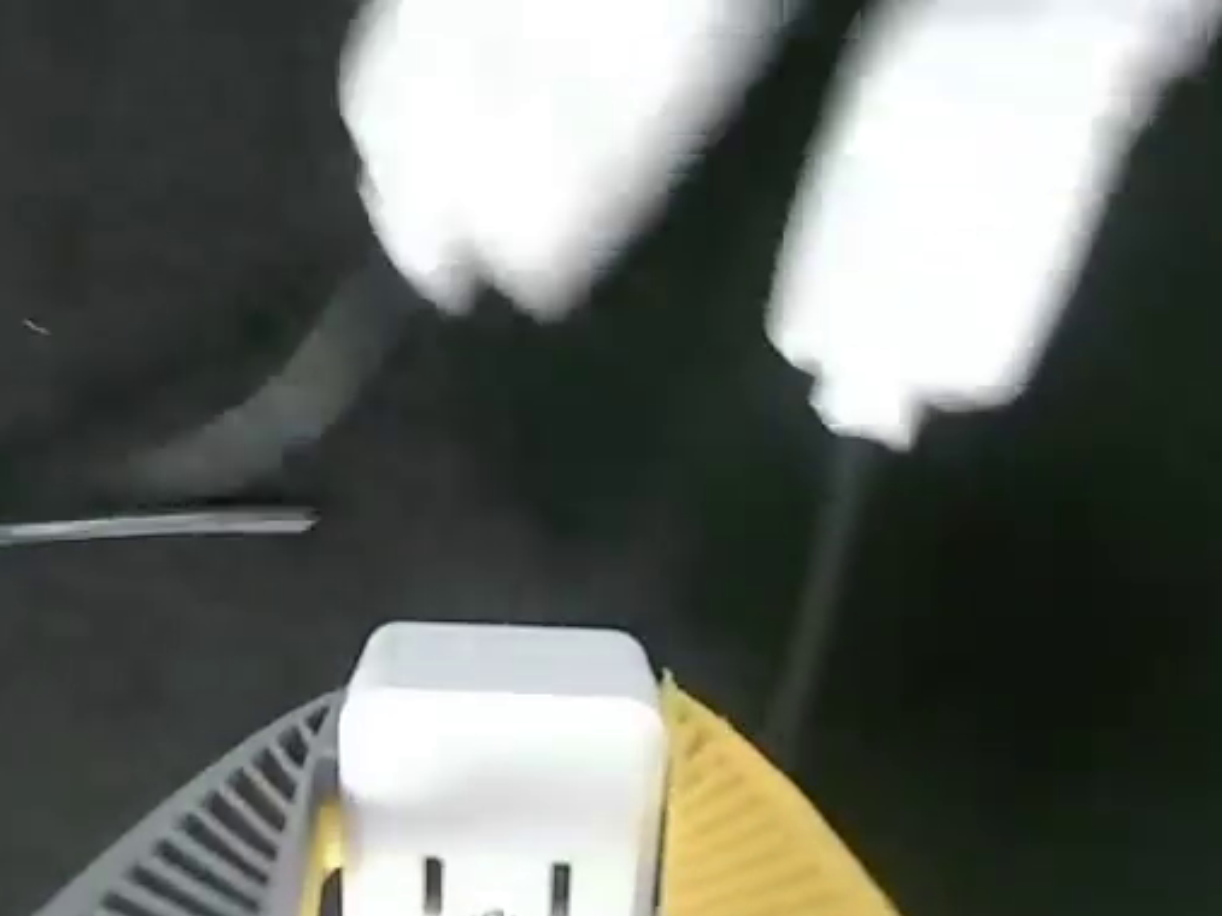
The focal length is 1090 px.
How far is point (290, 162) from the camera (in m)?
0.166
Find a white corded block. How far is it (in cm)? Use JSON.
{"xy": [504, 748], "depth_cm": 11.6}
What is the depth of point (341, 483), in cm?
18.4
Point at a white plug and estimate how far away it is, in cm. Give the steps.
Pixel: (987, 121)
Edge pixels: (834, 106), (1088, 244)
Size in the image = √((1088 - 834)² + (244 - 106)²) = 289 px
Actual size ≈ 4.4 cm
Distance from the camera = focal length · actual size / size in the image = 1090 · 4.4 / 289 = 16.6 cm
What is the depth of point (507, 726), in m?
0.115
